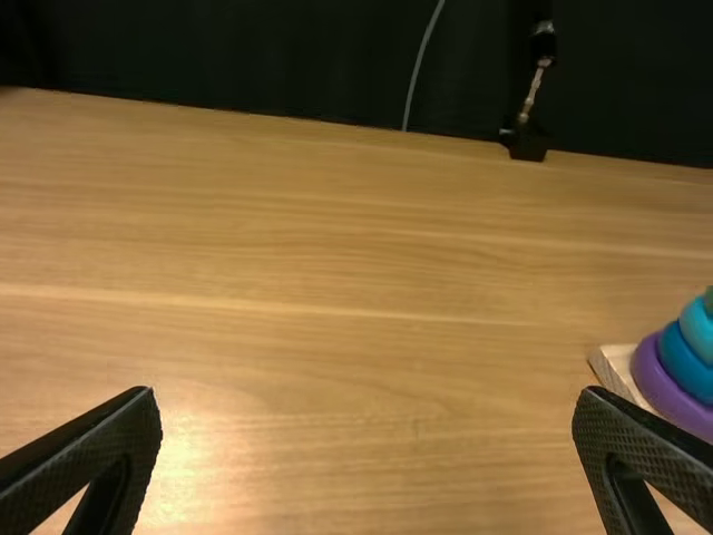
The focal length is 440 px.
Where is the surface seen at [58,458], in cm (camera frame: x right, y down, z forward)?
(-4.2, 2.7, 6.1)

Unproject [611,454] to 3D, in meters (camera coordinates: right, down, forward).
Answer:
(0.041, 0.031, 0.070)

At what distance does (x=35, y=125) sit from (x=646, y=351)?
60.3 centimetres

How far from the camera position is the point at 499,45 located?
23.52 inches

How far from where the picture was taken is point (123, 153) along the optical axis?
446 millimetres

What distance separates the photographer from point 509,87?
631 millimetres

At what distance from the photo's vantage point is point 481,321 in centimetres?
32.1

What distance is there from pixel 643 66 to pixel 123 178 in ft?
2.308

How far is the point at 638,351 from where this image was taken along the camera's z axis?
272 mm

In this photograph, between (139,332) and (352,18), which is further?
(352,18)

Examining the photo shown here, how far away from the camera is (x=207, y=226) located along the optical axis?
1.205 ft

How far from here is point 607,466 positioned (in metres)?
0.071

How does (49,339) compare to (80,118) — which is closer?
(49,339)

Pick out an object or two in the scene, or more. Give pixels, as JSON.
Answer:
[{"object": "purple ring", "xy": [668, 387]}]

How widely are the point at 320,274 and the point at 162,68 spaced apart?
1.483 ft

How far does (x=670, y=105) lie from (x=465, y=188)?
0.431 m

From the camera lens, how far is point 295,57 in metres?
0.596

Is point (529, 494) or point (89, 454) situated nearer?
point (89, 454)
